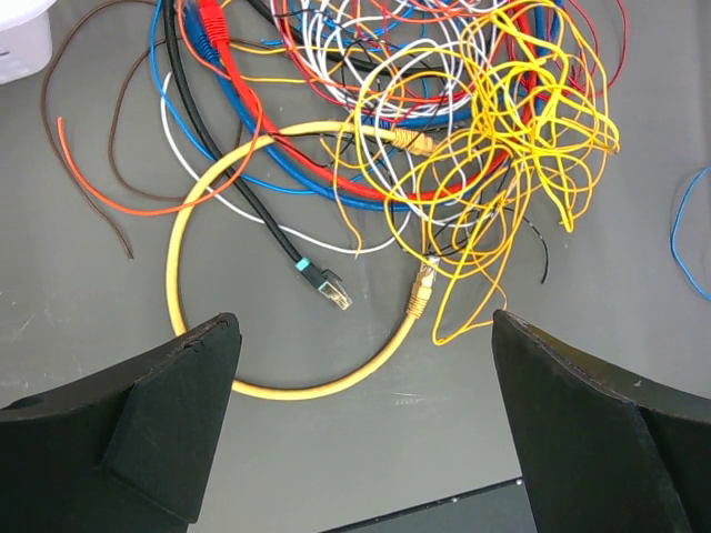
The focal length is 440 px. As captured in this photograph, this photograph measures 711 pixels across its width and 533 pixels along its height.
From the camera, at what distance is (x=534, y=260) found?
1.102ft

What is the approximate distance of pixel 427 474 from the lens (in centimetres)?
30.1

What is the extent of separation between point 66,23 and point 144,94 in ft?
0.19

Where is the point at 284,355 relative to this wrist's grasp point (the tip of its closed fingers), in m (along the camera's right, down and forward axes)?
(-0.050, 0.038, 0.131)

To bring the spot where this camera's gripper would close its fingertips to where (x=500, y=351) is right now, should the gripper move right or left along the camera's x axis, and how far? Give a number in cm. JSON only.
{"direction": "right", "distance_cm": 4.3}

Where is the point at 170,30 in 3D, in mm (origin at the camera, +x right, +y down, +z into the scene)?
(-119, -147, 267)

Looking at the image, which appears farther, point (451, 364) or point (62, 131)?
point (451, 364)

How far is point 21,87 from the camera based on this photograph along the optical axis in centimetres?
24.8

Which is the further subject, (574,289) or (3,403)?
(574,289)

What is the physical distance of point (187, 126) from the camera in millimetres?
271

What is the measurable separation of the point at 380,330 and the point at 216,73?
7.79 inches

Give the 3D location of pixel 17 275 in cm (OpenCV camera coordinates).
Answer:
(-19.4, 0.5, 24.2)

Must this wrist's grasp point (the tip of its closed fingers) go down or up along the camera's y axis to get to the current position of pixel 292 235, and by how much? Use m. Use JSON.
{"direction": "up", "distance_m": 0.040}

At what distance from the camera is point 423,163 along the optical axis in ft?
0.94

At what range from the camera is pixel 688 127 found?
0.39m

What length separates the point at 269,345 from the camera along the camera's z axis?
0.28 metres

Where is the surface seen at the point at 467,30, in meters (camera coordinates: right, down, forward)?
(0.078, -0.174, 0.316)

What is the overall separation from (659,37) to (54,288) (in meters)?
0.52

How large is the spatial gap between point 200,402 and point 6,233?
0.685ft

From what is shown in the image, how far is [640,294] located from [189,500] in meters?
0.38

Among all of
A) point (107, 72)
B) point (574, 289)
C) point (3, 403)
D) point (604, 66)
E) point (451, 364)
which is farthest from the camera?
point (604, 66)

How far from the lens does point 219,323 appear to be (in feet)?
0.43

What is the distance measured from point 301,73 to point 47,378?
9.37 inches

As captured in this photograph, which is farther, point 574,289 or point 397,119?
point 574,289

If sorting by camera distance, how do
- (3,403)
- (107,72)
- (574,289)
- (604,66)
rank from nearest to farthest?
(3,403)
(107,72)
(574,289)
(604,66)

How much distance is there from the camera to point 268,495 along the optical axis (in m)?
0.27

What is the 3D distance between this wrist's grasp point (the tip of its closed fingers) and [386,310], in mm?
152
